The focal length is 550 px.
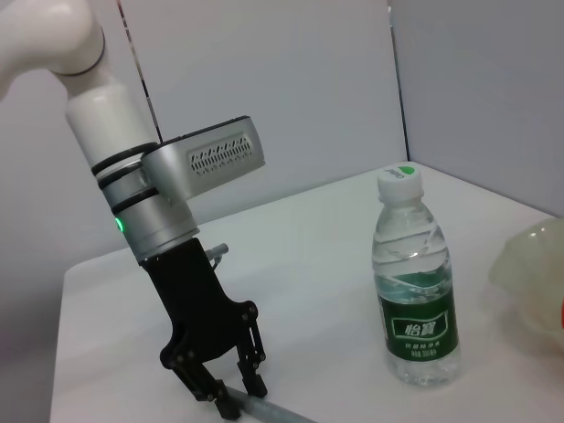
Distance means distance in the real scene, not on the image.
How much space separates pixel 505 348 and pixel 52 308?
0.68 m

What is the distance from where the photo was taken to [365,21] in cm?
87.9

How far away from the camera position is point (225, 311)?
44.1 centimetres

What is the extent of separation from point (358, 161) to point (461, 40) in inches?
10.94

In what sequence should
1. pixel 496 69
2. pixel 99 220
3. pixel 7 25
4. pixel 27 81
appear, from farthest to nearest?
pixel 99 220, pixel 27 81, pixel 496 69, pixel 7 25

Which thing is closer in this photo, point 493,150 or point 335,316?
point 335,316

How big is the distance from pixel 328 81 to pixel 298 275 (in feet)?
1.21

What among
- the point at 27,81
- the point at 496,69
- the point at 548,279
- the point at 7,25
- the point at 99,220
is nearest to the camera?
the point at 7,25

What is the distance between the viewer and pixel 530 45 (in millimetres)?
628

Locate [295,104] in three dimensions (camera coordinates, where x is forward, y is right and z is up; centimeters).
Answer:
(89.3, 2.2, 17.3)

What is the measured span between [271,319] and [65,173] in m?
0.42

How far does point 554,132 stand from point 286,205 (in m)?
0.41

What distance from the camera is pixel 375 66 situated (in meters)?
0.91

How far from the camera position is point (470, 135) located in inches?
31.01

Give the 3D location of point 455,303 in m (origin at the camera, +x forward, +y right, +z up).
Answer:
(0.554, 0.173, -0.092)

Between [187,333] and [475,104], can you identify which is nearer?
[187,333]

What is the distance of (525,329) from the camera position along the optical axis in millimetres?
497

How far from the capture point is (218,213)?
0.92 meters

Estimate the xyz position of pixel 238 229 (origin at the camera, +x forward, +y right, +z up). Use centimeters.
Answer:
(84.3, -6.7, -2.8)

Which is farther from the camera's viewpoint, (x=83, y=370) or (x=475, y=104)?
(x=475, y=104)

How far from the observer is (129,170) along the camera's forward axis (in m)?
0.42

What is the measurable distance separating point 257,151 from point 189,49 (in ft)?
1.50

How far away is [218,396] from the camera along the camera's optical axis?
0.45m
